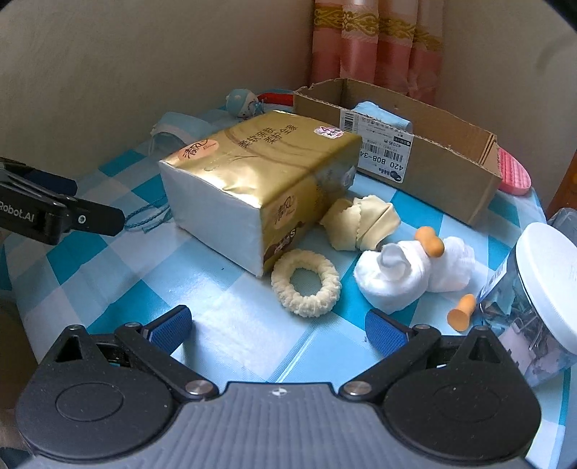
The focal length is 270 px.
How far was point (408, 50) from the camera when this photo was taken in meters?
0.439

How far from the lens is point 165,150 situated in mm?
301

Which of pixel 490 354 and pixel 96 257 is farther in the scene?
pixel 96 257

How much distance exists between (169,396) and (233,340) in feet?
0.313

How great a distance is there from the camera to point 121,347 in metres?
0.074

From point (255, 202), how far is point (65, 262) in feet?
0.592

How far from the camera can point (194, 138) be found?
0.279 metres

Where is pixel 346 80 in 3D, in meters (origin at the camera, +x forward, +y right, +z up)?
(0.322, 0.095, 0.239)

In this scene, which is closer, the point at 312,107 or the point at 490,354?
the point at 490,354

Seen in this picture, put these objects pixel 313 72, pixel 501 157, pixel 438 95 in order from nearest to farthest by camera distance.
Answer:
1. pixel 501 157
2. pixel 313 72
3. pixel 438 95

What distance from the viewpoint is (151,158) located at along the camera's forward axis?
294 mm

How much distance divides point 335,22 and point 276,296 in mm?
628

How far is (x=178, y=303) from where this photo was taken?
0.160m

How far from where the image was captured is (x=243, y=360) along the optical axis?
137mm

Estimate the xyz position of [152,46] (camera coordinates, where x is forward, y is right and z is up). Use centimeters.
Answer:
(25.8, -17.4, 27.4)

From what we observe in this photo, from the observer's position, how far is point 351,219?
17.3 centimetres

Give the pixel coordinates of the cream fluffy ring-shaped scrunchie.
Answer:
[305, 283]

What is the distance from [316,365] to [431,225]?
168 mm
